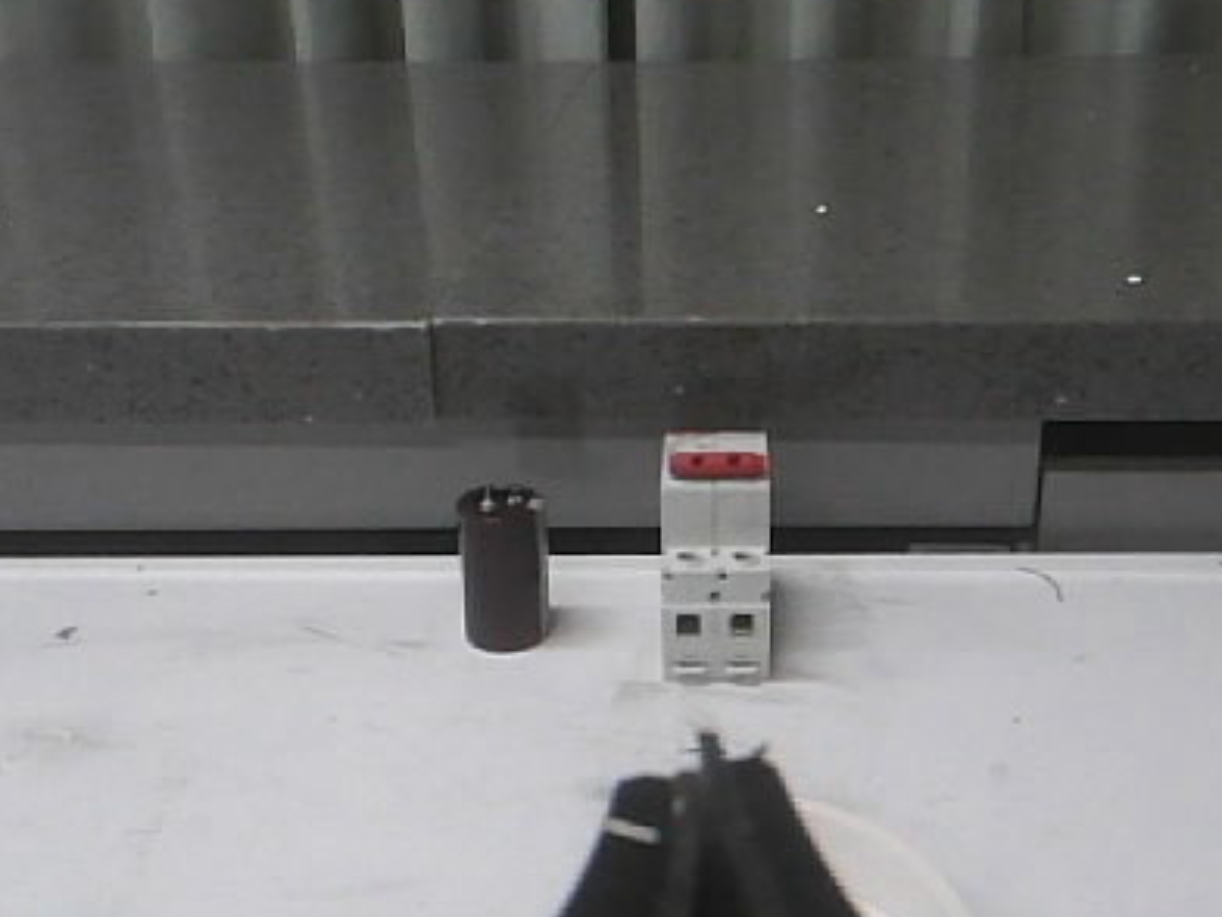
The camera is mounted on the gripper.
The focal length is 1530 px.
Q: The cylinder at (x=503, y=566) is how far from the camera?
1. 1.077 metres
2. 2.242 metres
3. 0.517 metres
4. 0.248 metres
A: 3.
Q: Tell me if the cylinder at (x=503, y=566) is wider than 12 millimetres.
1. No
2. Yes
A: 2.
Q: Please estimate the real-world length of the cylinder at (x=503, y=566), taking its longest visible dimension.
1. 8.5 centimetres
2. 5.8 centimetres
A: 2.
